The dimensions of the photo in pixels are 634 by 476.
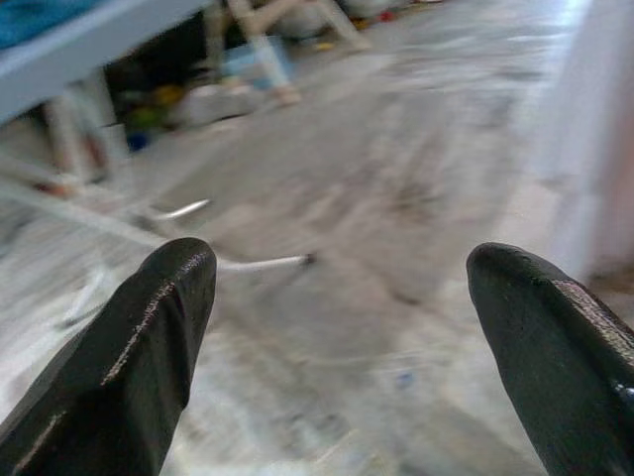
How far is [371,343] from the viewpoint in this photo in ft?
2.981

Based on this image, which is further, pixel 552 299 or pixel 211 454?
pixel 211 454

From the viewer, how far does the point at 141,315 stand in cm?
6.5

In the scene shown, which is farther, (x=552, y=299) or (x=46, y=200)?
(x=46, y=200)

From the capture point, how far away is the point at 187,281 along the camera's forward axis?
8.0 cm

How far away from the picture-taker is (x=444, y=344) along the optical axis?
2.838ft

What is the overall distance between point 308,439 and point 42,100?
28.91 inches

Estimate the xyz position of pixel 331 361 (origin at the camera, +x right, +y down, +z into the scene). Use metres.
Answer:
(0.025, 0.276, 0.906)

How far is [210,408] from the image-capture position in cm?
91.9

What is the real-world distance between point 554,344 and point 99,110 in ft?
2.897

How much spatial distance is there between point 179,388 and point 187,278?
0.83 inches

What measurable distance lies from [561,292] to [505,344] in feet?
0.064

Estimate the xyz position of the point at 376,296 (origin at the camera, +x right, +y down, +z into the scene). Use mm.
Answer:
(138, 141, 985)

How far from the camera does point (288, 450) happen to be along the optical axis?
2.655ft

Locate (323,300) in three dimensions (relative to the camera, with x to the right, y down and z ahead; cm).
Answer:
(0.8, 15.9, 102.4)

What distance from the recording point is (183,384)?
8.0cm

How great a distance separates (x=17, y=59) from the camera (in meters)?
0.500

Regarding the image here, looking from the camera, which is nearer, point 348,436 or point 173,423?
point 173,423

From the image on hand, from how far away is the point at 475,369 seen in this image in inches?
32.28

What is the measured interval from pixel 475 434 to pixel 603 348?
82.0 centimetres
